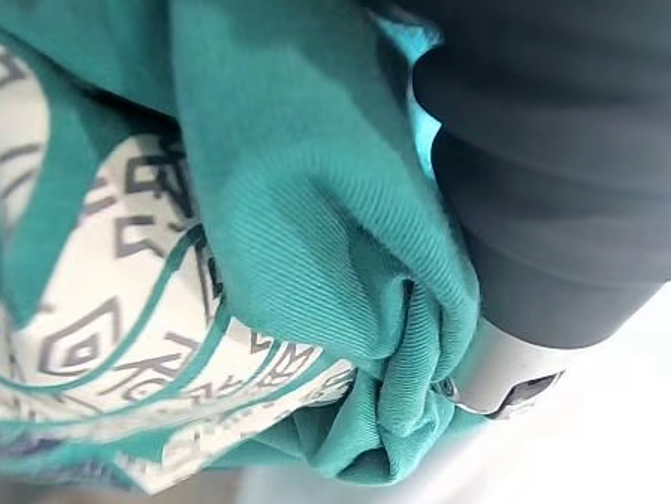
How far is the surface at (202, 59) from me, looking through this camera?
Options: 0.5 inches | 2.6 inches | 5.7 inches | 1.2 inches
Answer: 2.6 inches
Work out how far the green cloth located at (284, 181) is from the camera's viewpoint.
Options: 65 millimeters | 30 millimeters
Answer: 65 millimeters
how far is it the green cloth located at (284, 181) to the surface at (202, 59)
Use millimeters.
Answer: 20 millimeters
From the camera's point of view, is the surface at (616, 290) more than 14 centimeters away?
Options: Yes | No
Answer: No
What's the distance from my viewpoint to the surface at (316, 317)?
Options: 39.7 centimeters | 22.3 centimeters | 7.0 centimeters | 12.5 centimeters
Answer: 7.0 centimeters
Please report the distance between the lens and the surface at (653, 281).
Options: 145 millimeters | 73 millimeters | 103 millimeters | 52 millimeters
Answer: 73 millimeters
